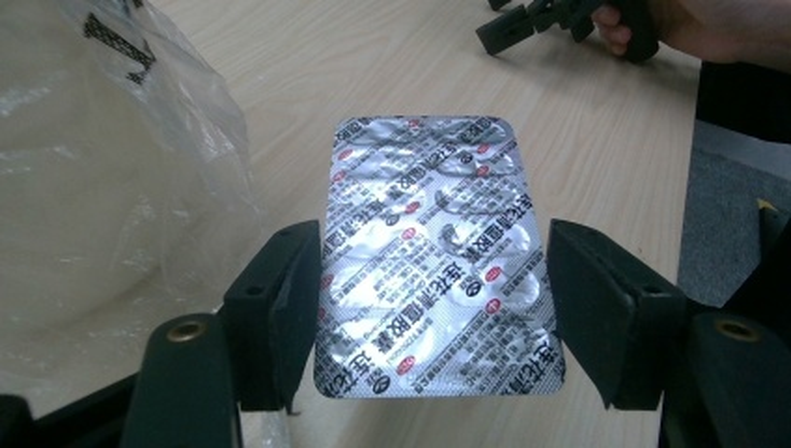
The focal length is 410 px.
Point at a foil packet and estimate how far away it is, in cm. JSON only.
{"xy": [437, 310], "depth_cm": 9.0}
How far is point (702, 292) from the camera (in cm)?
90.4
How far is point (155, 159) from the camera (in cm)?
12.7
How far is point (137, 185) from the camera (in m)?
0.13
